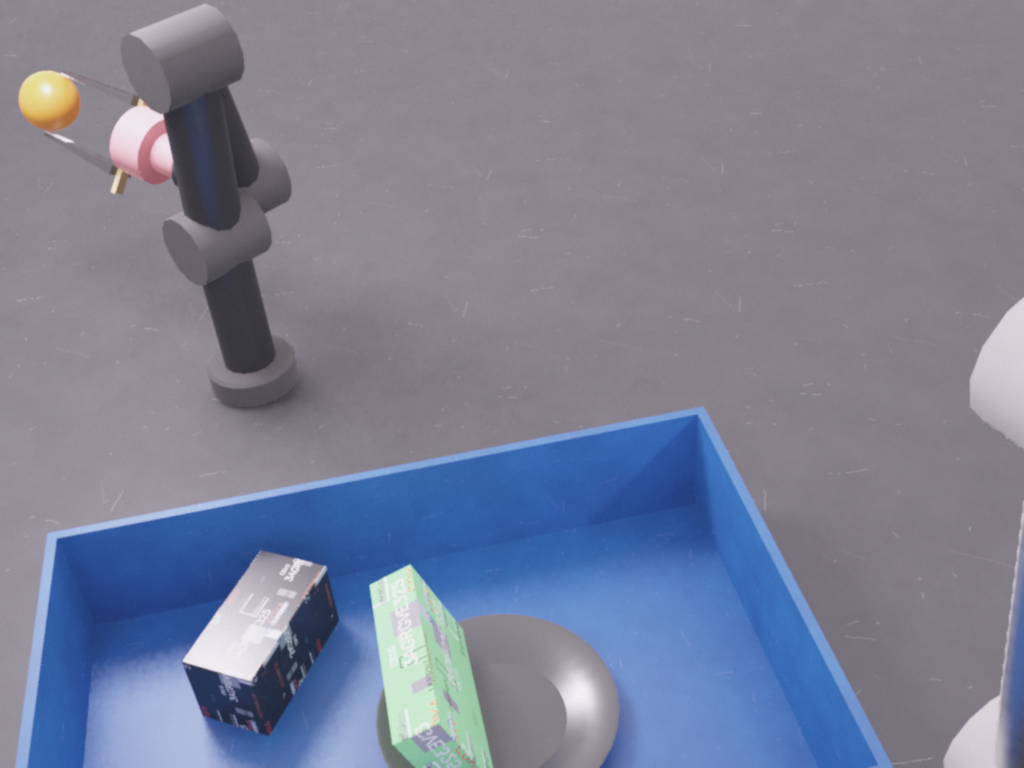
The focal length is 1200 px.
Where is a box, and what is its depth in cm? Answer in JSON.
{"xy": [262, 642], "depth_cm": 99.3}
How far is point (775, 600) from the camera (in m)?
0.980
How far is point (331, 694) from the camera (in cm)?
103.8
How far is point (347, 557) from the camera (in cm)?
113.2
